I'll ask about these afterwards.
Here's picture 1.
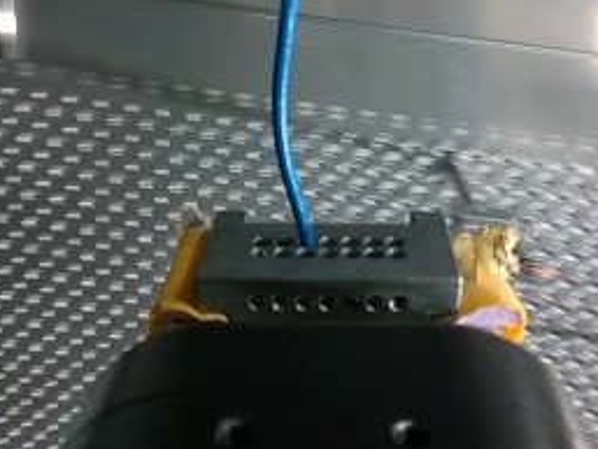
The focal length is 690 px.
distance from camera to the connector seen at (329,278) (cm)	11
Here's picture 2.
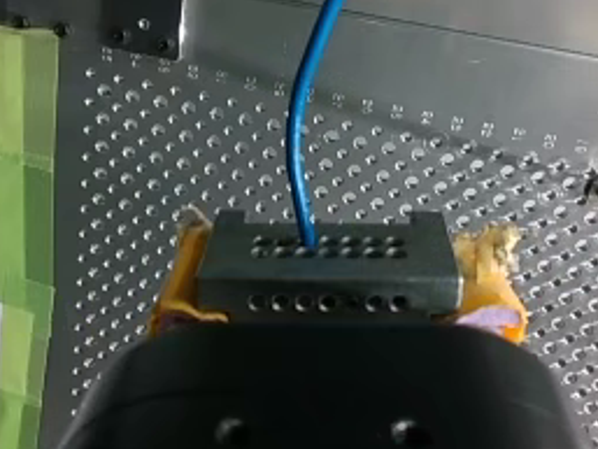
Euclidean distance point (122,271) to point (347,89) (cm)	22
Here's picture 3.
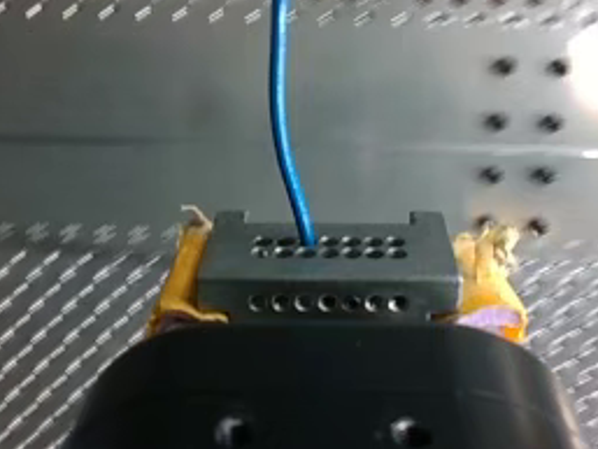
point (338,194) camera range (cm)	41
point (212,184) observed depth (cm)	41
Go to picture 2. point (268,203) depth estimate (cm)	49
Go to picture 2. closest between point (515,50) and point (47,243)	point (515,50)
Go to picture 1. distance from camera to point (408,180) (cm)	46
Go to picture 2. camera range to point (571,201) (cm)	46
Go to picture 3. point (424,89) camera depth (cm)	39
